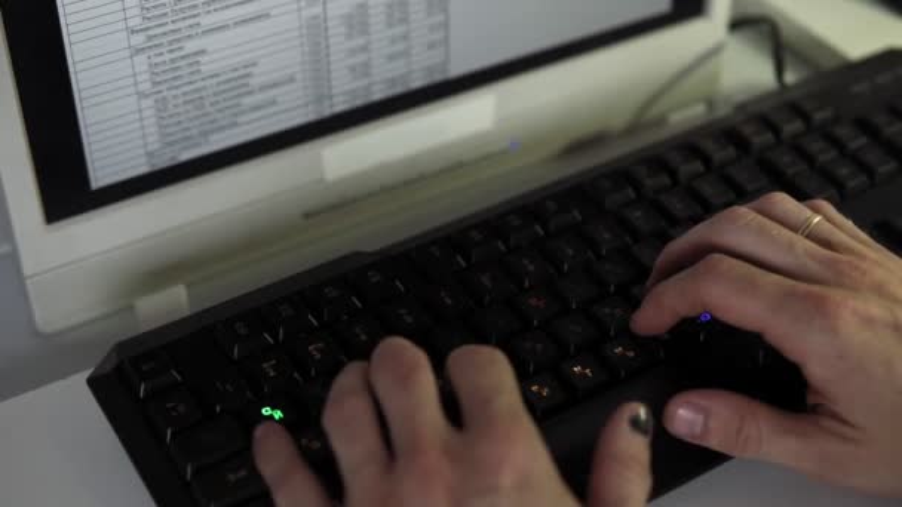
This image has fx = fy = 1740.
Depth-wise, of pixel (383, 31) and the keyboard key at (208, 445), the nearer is the keyboard key at (208, 445).
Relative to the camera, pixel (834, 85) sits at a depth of 86.8cm.
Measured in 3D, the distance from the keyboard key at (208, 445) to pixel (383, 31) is 21.1cm.
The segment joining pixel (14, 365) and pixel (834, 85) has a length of 41.9cm.
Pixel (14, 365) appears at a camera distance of 77.8cm.
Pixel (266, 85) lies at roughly 75.3cm from the camera.
